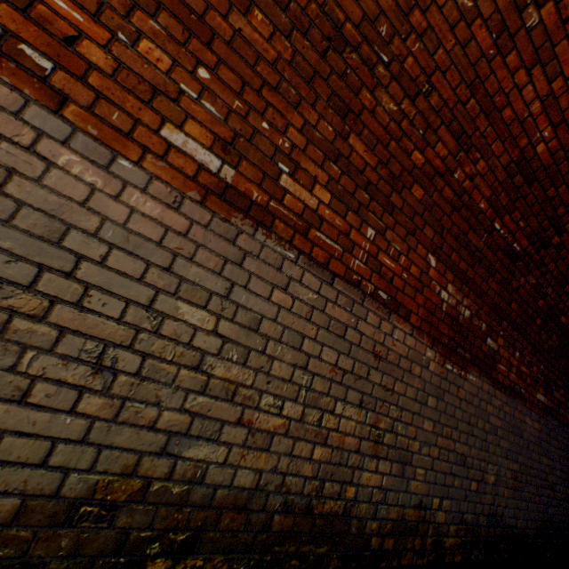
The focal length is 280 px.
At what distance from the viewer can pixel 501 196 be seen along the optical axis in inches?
106

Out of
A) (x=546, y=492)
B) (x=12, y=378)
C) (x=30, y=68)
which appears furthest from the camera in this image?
(x=546, y=492)

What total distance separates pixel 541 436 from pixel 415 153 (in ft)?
13.6

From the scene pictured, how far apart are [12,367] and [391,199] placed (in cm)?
232

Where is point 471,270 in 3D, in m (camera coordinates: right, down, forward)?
(1.84, -0.14, 2.80)

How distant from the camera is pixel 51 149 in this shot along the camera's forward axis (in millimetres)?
1099

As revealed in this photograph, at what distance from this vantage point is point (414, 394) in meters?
2.28

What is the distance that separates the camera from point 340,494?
1.77 meters

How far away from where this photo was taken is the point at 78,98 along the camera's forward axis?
1155 mm

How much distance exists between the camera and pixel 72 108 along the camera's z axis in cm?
114

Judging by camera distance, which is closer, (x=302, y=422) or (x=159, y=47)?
(x=159, y=47)

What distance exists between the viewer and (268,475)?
1507 millimetres

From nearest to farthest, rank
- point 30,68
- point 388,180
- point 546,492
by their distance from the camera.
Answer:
1. point 30,68
2. point 388,180
3. point 546,492

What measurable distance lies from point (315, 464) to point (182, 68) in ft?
7.35

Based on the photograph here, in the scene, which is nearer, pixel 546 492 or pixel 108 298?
pixel 108 298

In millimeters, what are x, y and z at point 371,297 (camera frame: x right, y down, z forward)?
(627, 93, 2059)

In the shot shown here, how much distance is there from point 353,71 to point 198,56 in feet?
3.26

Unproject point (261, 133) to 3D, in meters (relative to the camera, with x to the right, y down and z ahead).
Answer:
(-0.13, -0.85, 1.60)

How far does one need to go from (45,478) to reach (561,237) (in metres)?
4.68

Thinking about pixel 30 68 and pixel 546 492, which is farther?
pixel 546 492

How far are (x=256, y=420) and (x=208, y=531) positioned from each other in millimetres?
508

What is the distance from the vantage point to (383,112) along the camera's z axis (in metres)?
2.00

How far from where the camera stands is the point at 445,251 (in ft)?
8.41
